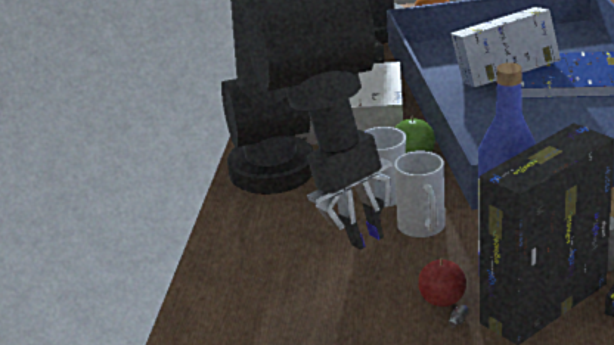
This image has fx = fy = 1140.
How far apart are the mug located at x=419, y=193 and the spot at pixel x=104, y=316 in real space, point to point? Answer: 1.36m.
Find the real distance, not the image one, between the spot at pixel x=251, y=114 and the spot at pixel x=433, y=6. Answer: 0.60m.
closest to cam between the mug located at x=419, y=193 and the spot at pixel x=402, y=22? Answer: The mug located at x=419, y=193.
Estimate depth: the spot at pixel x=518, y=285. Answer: 1.33m.
